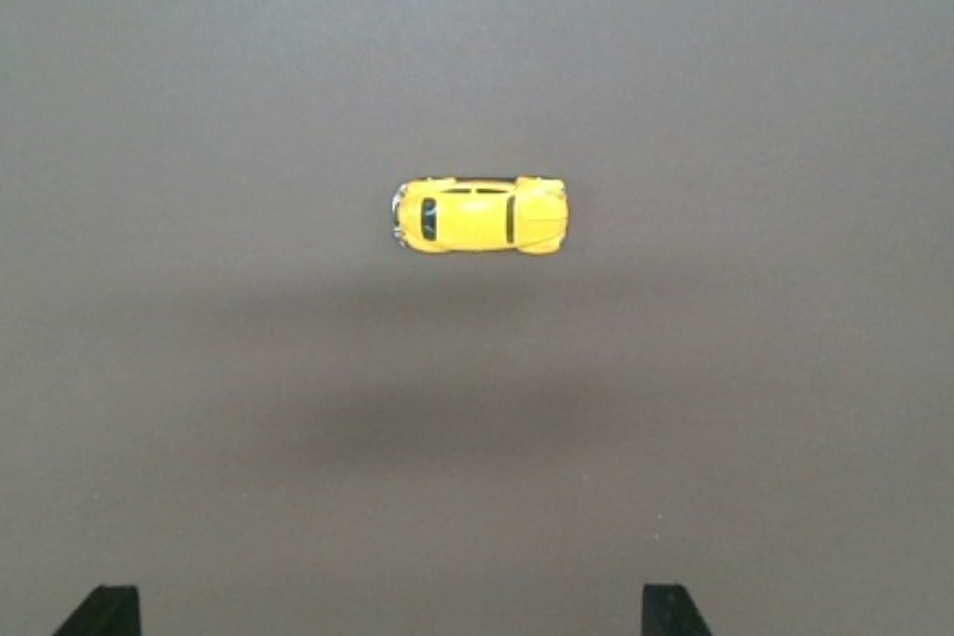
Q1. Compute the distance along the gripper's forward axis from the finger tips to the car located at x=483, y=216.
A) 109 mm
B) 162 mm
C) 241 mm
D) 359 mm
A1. D

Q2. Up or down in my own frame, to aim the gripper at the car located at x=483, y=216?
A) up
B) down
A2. A

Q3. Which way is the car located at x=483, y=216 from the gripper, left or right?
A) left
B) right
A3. B

